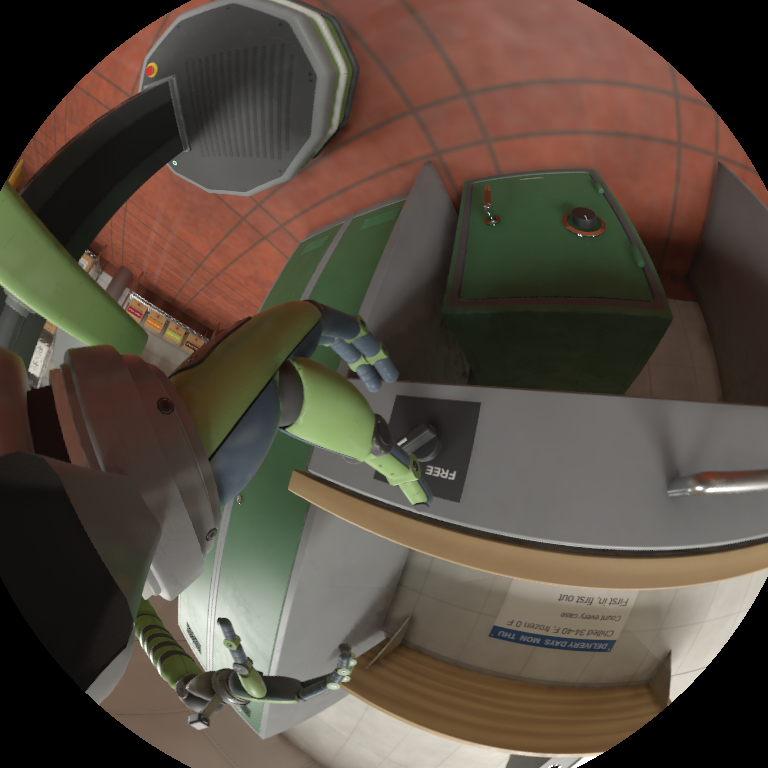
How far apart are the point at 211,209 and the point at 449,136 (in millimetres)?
1122

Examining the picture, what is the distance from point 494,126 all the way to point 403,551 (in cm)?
122.9

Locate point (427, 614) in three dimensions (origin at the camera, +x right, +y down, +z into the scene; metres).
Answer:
(0.132, 0.700, 0.558)

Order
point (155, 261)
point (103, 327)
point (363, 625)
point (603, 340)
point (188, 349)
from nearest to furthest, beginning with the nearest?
1. point (103, 327)
2. point (603, 340)
3. point (363, 625)
4. point (155, 261)
5. point (188, 349)

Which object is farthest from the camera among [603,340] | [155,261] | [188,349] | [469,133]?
[188,349]

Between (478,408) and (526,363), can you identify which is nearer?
(478,408)

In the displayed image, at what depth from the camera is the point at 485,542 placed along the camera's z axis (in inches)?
6.66

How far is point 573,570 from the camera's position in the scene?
0.398 ft

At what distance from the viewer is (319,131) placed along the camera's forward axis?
354 mm

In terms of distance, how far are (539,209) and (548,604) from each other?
38.88 inches

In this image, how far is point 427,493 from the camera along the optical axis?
0.154 metres

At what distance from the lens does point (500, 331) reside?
1.409 feet

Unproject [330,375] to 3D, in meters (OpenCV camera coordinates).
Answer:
(-0.019, -0.003, 0.089)

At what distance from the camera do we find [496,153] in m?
0.473

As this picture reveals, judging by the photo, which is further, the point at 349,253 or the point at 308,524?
the point at 349,253

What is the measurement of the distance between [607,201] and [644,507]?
0.641 meters

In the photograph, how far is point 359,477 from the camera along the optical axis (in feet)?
0.819

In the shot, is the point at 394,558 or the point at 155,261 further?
the point at 155,261

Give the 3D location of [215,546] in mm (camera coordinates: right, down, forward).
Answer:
(-449, 433, 490)

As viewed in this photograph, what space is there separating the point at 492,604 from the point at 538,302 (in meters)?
0.760

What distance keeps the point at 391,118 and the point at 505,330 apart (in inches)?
26.63

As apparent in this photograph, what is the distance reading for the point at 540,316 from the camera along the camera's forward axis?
35.3 centimetres

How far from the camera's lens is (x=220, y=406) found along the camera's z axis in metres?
0.053
